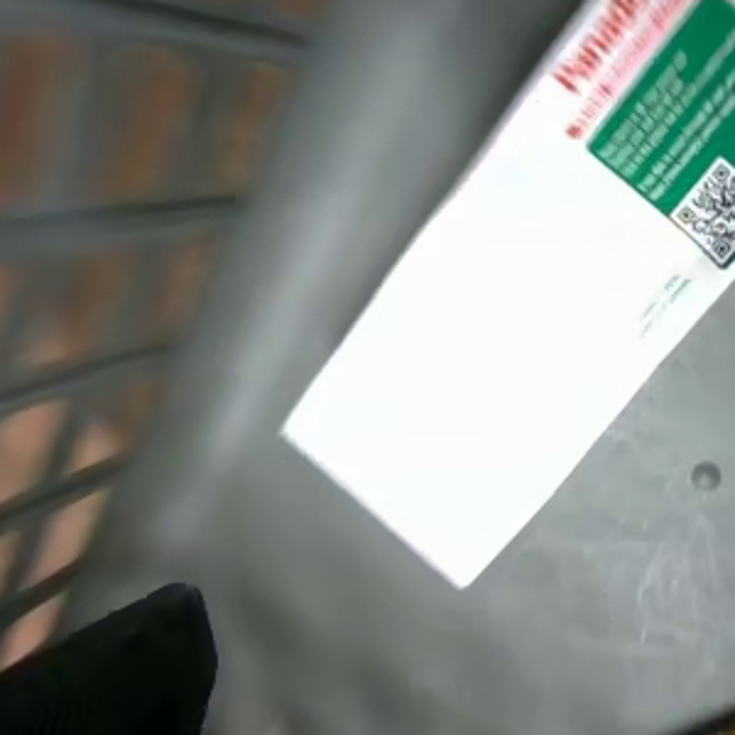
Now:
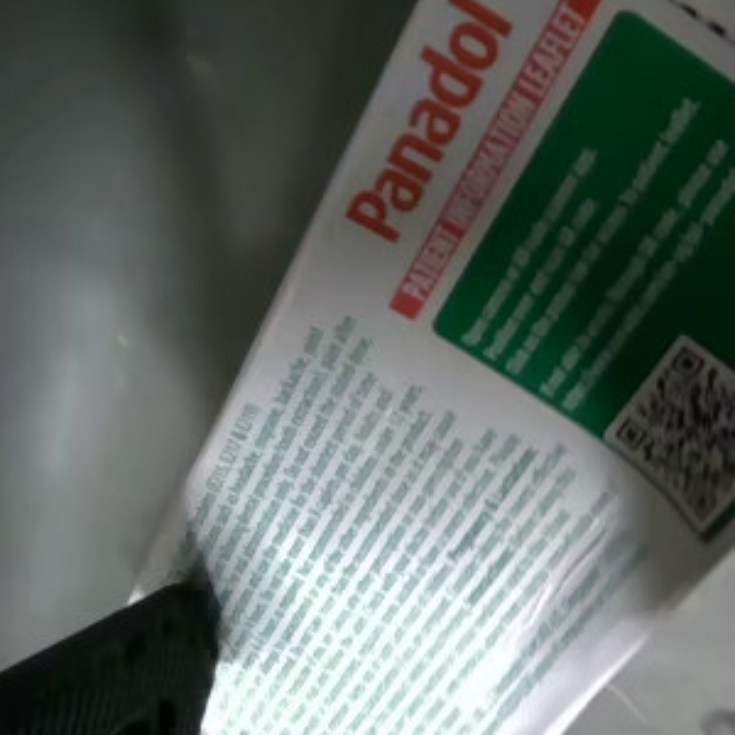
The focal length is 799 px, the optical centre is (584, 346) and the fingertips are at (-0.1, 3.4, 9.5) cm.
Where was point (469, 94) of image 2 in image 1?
[627, 18]
